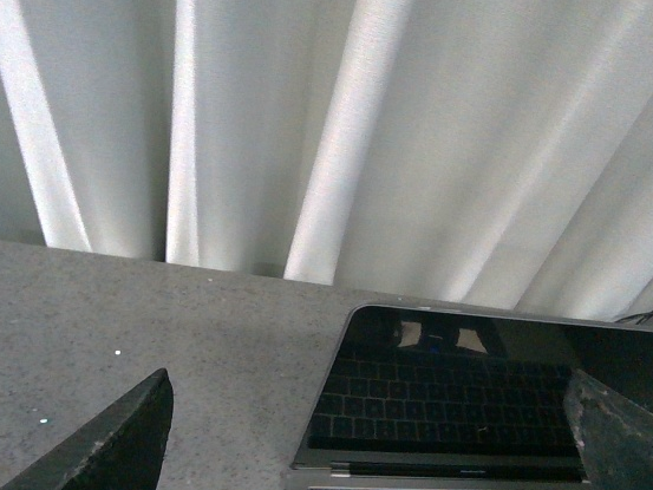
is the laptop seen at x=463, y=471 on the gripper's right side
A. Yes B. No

A

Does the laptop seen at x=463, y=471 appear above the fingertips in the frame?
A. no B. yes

A

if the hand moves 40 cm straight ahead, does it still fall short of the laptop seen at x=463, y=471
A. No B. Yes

A

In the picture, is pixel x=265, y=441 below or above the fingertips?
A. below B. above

A

